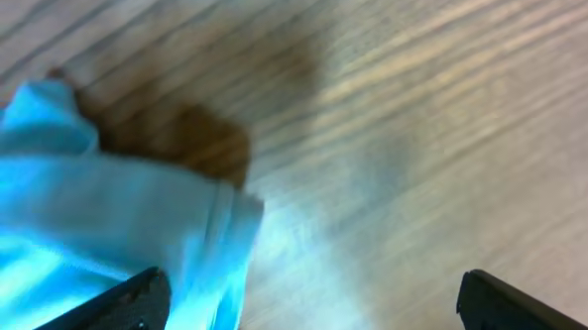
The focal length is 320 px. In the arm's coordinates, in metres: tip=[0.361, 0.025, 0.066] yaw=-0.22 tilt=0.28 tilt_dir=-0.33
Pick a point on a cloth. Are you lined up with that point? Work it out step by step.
Cloth: pixel (109, 215)
Where the gripper would land: (275, 176)
Offset right in the image: about -0.063 m
Offset up in the image: about 0.010 m (as if seen from straight overhead; perspective puts the point's pixel below the landing spot)
Image right, in the arm's axes = (cos(yaw), sin(yaw)) = (cos(-0.22), sin(-0.22)) = (0.976, -0.218)
Image up, in the arm's axes = (-sin(yaw), cos(yaw)) = (0.218, 0.976)
Move = offset right * image right + offset up * image up = -0.063 * (0.976, -0.218) + 0.010 * (0.218, 0.976) = (-0.059, 0.023) m
Target = tip + move = (0.361, 0.025) + (-0.059, 0.023) = (0.302, 0.048) m
Distance to move = sqrt((-0.059)^2 + 0.023^2) = 0.063 m
Lined up (within 0.02 m)? 0.063 >= 0.02, so no
